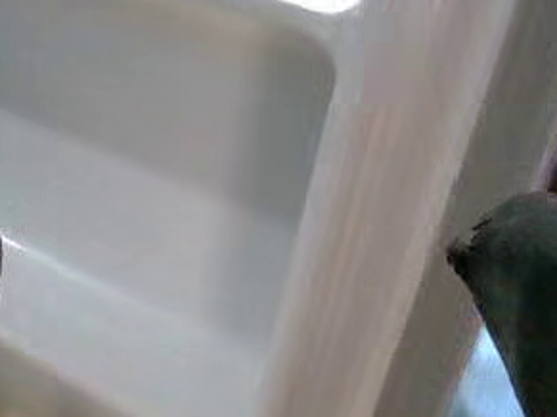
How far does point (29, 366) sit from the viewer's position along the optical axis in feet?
1.18

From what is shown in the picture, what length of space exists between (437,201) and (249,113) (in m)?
0.11

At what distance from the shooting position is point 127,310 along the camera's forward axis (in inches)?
15.49

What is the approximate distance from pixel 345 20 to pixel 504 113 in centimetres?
5.9

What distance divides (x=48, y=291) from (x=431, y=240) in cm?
21.8

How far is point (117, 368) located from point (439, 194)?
7.20 inches

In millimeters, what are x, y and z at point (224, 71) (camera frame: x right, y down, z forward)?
(-23, -59, 332)

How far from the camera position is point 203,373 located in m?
0.37

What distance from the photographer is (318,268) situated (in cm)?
27.6

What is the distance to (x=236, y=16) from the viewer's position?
31.8 centimetres

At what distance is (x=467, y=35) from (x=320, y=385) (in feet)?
0.45

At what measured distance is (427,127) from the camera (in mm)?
249

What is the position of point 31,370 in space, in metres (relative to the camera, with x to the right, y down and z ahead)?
(-0.118, 0.077, 0.360)

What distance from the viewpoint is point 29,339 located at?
365 millimetres

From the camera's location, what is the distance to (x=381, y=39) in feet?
0.79

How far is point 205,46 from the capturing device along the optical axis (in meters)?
0.33

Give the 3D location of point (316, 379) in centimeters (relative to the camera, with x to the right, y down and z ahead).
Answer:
(1.3, 6.3, 29.3)
